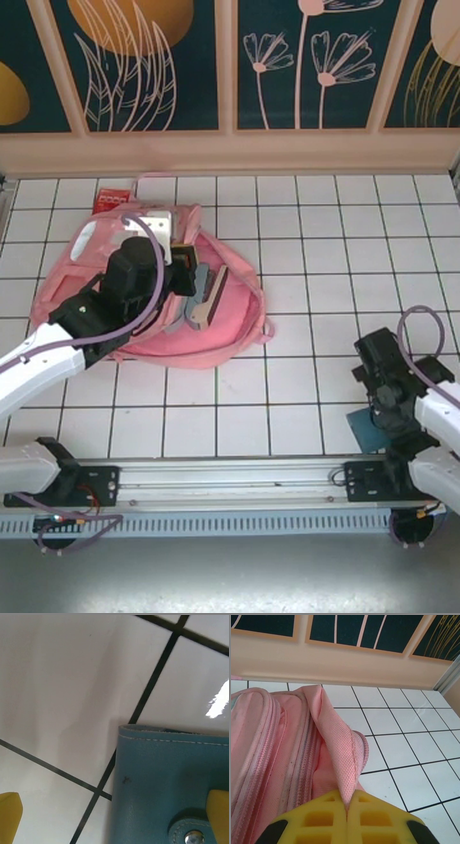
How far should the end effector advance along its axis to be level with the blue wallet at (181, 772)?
0.5 cm
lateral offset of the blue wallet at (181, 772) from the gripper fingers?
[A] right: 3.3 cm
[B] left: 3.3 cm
[A]
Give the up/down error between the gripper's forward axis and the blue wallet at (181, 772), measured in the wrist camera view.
Up: 1.4 cm
